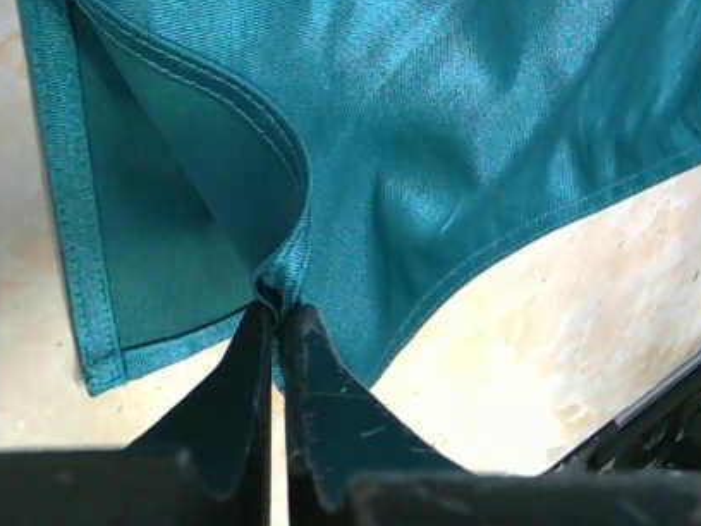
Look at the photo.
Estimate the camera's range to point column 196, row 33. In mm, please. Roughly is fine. 147mm.
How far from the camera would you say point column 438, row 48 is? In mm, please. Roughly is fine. 196mm.
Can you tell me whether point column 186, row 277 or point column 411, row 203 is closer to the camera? Point column 186, row 277.
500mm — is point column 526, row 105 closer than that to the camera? Yes.
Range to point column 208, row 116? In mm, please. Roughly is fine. 137mm.
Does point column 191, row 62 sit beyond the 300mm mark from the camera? No.
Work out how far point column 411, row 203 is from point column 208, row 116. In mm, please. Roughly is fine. 93mm.
